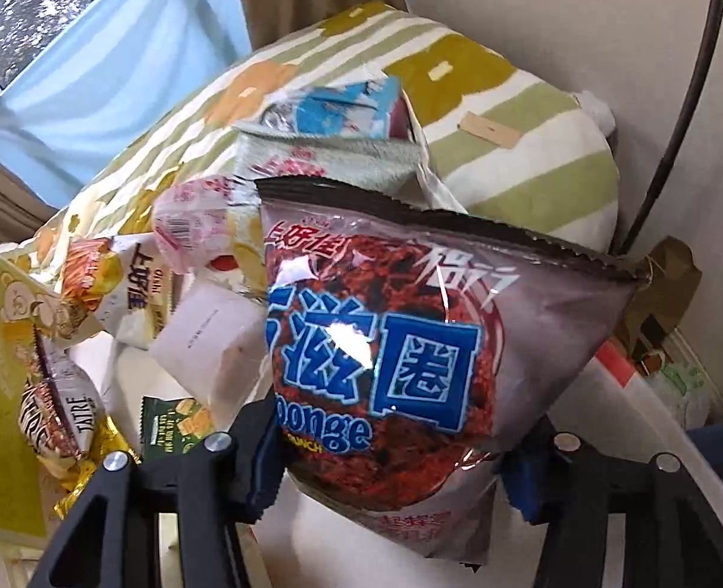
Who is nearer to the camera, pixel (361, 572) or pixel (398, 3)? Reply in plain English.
Pixel (361, 572) sits closer.
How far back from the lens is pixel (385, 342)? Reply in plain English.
About 7.1 centimeters.
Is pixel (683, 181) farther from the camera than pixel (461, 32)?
no
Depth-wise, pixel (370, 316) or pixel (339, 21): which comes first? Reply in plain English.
Pixel (370, 316) sits closer.
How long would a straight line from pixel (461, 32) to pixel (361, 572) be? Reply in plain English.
116.5 centimeters or so.
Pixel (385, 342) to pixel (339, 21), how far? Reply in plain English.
Around 115.3 centimeters.
